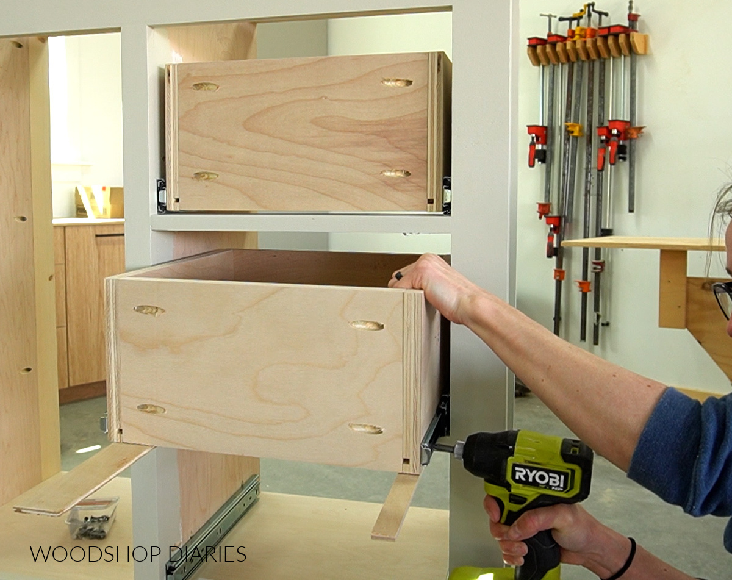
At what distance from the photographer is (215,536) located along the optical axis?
1.54 meters

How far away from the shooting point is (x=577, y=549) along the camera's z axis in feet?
3.59

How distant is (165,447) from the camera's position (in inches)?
51.0

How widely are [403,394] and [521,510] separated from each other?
24cm

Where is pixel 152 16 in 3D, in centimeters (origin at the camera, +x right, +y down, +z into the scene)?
(-36, -46, 122)

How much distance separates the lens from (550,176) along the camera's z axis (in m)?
3.82

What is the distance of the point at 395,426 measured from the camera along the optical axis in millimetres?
992

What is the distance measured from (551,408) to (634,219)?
295cm

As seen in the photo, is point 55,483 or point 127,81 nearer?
point 55,483

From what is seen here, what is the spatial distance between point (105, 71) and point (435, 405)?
12.7ft

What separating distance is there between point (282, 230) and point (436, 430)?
413mm

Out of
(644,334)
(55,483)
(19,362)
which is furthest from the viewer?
(644,334)

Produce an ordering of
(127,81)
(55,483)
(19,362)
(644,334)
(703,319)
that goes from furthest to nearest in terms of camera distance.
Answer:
(644,334) > (703,319) > (19,362) > (127,81) > (55,483)

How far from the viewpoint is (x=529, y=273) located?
156 inches

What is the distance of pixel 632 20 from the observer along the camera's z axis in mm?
3408

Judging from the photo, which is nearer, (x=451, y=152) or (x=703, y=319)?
(x=451, y=152)

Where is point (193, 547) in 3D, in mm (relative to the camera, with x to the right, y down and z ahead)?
(-341, 510, 1442)

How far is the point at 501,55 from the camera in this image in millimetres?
1065

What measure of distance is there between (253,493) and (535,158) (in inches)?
103

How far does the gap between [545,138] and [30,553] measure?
120 inches

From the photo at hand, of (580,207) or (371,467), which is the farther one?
(580,207)

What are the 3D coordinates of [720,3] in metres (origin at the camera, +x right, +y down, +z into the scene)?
(1.59, -1.28, 3.27)

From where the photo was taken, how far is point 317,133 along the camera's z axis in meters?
1.17
